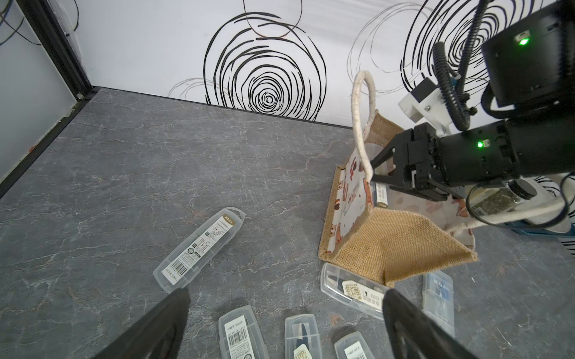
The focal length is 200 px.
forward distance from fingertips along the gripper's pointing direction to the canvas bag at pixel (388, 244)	0.149 meters
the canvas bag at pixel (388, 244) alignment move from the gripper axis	right: 0.142 meters, down: 0.111 meters
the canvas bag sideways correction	right: 0.142 meters
